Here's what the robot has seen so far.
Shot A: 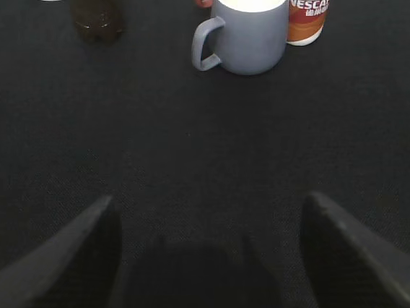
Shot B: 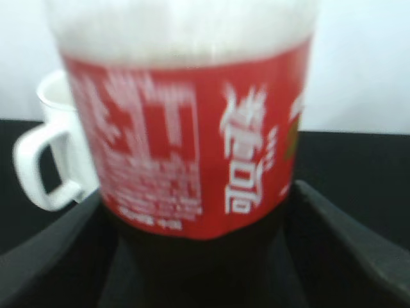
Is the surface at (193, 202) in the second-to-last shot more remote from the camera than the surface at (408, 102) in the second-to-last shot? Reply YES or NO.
NO.
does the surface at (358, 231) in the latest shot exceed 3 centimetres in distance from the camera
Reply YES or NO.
YES.
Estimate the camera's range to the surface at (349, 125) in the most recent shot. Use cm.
30 centimetres.
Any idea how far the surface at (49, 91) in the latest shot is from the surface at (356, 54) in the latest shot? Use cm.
24 centimetres.
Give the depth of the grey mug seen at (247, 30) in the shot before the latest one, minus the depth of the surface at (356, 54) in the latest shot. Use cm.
7 centimetres.
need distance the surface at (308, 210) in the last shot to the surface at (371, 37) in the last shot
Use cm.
21 centimetres.
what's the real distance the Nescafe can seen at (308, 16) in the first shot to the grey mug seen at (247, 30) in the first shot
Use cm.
8 centimetres.
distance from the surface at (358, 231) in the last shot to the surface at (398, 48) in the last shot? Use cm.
23 centimetres.
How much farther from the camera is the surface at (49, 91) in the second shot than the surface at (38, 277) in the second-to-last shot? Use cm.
14 centimetres.
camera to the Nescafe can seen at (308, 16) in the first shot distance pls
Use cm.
36 centimetres.
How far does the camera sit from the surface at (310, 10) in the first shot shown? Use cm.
35 centimetres.
